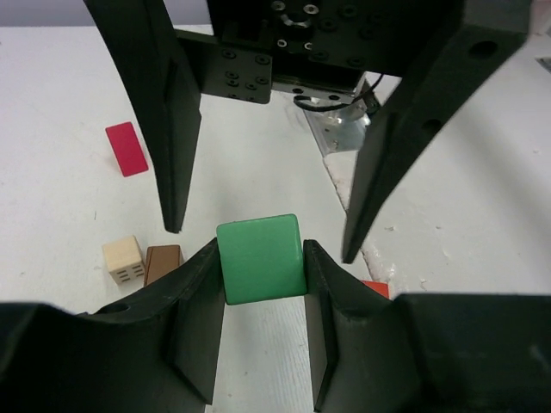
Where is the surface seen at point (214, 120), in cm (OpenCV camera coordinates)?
(-9.2, -12.4, 46.8)

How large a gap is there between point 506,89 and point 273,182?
462mm

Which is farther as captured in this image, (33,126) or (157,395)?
(33,126)

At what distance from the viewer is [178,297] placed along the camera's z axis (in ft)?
0.27

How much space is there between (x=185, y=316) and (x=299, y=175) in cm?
35.0

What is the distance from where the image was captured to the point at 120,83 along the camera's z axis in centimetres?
50.1

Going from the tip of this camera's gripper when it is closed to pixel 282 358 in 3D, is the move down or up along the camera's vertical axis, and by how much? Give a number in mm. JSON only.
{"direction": "down", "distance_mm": 107}

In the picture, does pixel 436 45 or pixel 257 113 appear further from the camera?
pixel 257 113

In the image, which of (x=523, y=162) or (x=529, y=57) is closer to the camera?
(x=523, y=162)

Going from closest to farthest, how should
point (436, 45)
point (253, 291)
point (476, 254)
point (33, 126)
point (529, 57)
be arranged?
point (436, 45), point (253, 291), point (476, 254), point (33, 126), point (529, 57)

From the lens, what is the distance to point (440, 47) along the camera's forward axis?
0.11m

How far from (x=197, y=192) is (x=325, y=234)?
156mm

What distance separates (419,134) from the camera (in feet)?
0.42

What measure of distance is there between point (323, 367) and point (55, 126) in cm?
49.1

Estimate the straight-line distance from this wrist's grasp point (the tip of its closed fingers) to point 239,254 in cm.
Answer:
1.3

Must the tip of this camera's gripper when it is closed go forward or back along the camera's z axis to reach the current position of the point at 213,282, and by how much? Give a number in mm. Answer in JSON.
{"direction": "back", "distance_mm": 39}

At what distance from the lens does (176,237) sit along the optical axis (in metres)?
0.36

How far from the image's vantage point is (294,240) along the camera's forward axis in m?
0.14

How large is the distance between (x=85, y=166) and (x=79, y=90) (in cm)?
15.8

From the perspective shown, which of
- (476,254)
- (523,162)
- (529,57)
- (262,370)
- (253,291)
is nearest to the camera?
(253,291)

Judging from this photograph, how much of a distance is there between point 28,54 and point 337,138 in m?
0.50

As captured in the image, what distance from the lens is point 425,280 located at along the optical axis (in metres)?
0.34

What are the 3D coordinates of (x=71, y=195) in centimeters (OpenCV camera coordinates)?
(-23.6, -1.5, 37.5)

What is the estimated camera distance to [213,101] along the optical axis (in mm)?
490

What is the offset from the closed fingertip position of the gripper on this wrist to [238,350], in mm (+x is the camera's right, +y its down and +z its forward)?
(-30, 100, 145)

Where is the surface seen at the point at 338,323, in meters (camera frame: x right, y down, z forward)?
(0.011, 0.021, 0.062)

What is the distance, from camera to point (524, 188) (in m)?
0.43
